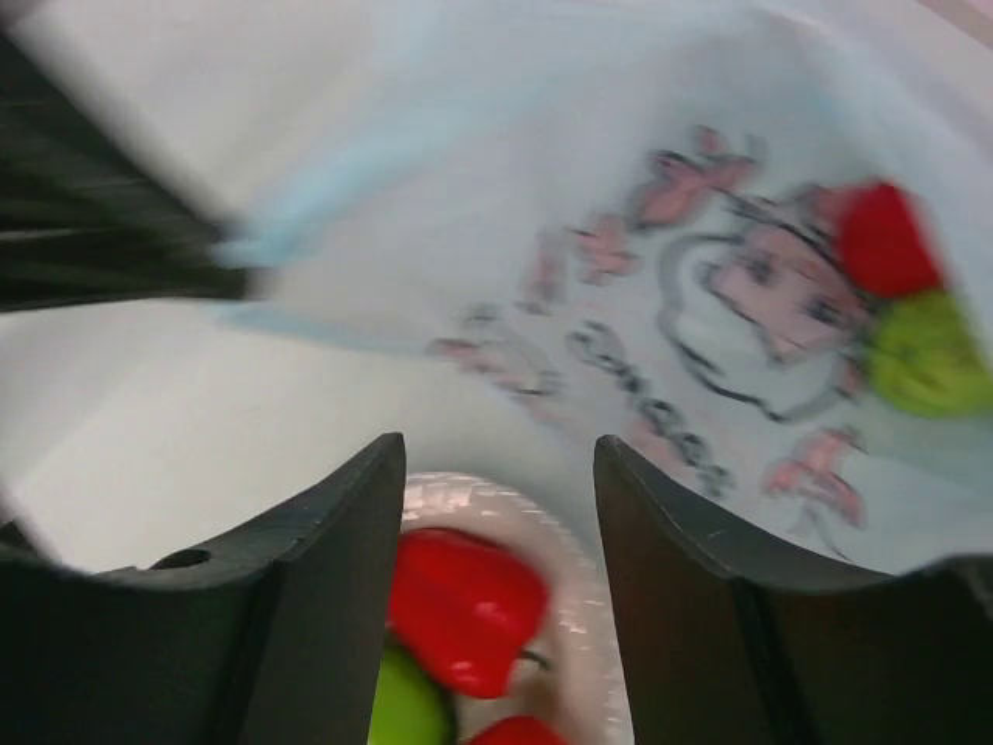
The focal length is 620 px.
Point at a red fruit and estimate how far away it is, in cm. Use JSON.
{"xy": [885, 233], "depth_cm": 34.7}
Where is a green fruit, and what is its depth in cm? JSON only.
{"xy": [928, 357], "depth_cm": 32.0}
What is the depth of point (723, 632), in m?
0.064
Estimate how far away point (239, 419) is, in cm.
41.0
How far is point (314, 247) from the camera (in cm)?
42.9
